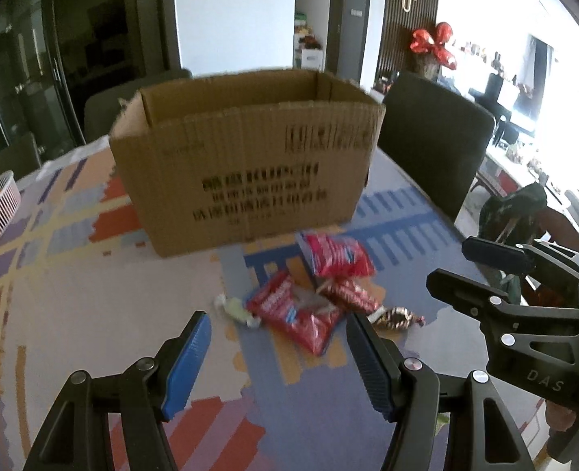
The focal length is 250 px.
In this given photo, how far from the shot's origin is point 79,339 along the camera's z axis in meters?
0.18

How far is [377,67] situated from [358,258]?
8.305 ft

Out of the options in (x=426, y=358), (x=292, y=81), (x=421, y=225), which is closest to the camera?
(x=426, y=358)

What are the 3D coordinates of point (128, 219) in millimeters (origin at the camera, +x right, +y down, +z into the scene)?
(-220, -25, 291)

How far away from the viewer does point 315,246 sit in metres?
0.24

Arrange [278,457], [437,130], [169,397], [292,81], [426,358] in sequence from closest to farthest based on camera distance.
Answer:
1. [169,397]
2. [278,457]
3. [426,358]
4. [292,81]
5. [437,130]

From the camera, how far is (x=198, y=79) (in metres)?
0.24

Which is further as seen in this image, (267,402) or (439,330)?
(439,330)

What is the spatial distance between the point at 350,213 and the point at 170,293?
0.22 metres

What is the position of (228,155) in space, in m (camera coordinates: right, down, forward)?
(-0.047, -0.062, 0.184)

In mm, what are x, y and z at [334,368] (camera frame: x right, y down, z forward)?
(39, 111, 188)

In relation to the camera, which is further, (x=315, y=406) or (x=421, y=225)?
(x=421, y=225)

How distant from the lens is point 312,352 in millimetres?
183

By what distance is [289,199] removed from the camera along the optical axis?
0.24m

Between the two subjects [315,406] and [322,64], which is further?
[322,64]

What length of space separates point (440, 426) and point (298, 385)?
0.466ft

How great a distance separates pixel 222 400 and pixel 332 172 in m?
0.22

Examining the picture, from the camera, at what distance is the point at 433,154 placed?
607 millimetres

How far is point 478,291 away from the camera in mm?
99

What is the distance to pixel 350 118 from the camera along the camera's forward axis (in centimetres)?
18.7

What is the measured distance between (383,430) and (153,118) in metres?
0.41

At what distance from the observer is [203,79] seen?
9.59 inches

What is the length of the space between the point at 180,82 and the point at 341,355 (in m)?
0.34
